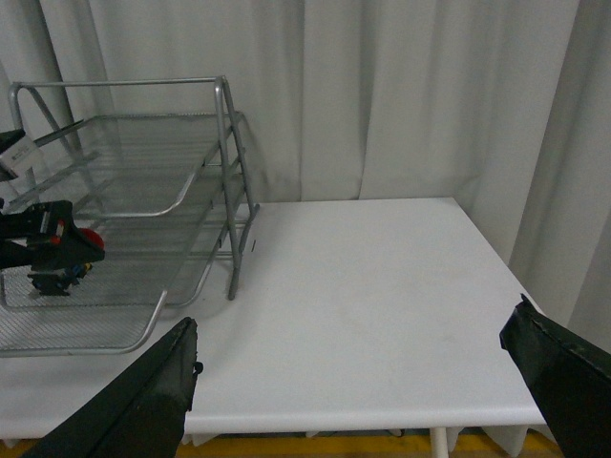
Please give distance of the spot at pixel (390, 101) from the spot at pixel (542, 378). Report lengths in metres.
0.622 metres.
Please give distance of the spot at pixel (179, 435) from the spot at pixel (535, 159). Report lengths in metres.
0.724 metres.
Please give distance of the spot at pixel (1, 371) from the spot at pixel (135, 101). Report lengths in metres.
0.445 metres.
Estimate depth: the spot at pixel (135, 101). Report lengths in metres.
0.647 metres.
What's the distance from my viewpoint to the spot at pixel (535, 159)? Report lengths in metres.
0.649 metres.
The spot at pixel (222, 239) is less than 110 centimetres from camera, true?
Yep.
